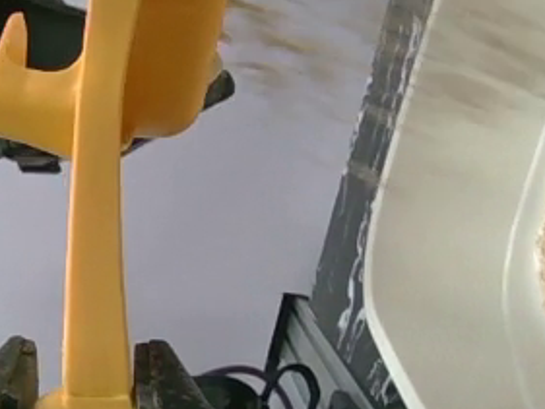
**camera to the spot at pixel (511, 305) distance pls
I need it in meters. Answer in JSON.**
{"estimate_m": 0.417}

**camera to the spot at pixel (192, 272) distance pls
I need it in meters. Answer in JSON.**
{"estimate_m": 0.855}

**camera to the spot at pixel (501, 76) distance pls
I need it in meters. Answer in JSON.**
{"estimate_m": 0.419}

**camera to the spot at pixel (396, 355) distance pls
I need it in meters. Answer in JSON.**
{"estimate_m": 0.359}

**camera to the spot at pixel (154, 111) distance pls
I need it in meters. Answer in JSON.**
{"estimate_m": 0.189}

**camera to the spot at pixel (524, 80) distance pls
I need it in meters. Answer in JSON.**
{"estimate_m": 0.420}

